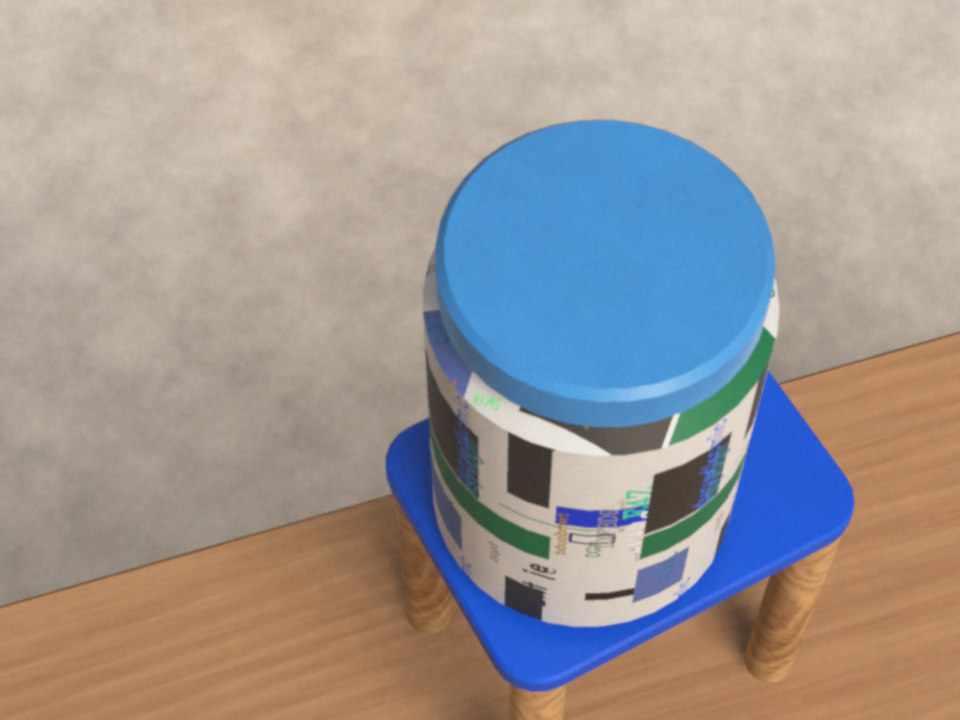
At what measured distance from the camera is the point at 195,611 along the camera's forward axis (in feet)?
2.02

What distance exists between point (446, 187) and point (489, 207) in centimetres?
104.9

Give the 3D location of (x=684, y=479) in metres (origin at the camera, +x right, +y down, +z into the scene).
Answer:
(0.047, 0.027, 0.421)

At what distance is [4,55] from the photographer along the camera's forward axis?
152.3 cm

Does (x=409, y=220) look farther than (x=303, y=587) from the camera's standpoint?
Yes

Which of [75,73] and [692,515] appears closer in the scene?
[692,515]

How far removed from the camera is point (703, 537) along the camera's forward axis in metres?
0.46

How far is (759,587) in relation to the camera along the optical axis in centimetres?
61.9

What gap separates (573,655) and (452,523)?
4.9 centimetres

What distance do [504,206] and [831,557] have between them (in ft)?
0.57

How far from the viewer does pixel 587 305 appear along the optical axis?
15.64 inches

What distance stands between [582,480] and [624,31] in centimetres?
116.6

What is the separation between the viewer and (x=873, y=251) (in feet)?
4.66

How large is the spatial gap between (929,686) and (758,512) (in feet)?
0.44

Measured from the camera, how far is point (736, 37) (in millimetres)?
1531

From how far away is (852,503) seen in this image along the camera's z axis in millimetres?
509

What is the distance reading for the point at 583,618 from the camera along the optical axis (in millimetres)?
479

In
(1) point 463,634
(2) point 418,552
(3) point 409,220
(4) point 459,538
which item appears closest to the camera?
(4) point 459,538

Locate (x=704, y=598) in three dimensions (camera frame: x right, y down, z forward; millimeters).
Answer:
(60, 64, 494)

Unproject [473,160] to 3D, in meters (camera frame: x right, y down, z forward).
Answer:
(-0.005, -0.158, 1.467)

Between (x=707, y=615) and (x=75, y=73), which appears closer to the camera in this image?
(x=707, y=615)

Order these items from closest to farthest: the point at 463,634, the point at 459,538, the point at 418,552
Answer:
the point at 459,538 < the point at 418,552 < the point at 463,634

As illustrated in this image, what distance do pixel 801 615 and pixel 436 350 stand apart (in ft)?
0.63
